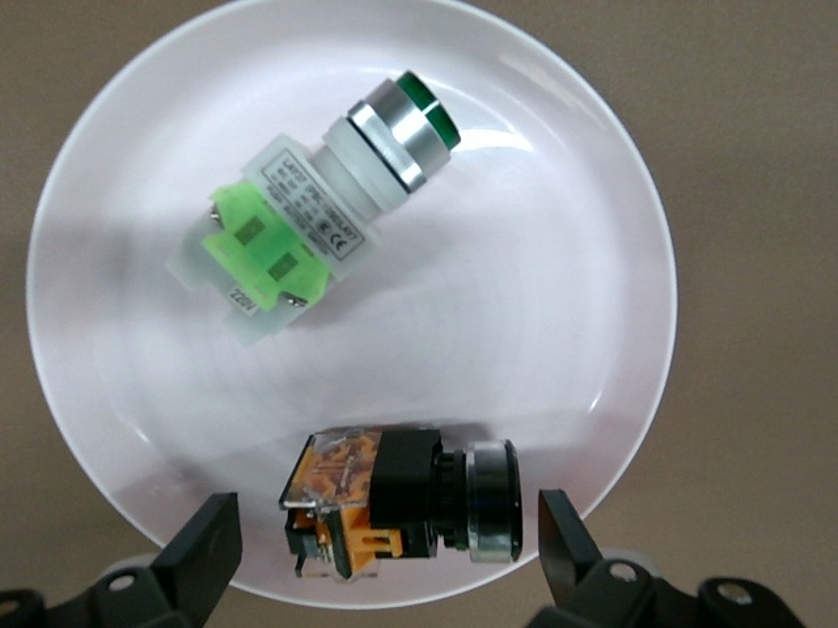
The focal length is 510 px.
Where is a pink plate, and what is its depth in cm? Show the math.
Pixel: (589, 262)
Edge pixels: (26, 304), (677, 304)
Span in pixels = 677 - 26 = 651 px
Real span: about 18.1 cm
Depth = focal length * real span / span in pixels = 510 * 18.1 / 651 = 14.2 cm
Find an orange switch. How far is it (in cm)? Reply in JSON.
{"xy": [400, 503], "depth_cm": 14.1}
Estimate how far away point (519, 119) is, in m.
0.142
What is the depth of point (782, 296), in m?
0.168
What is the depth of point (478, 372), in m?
0.166
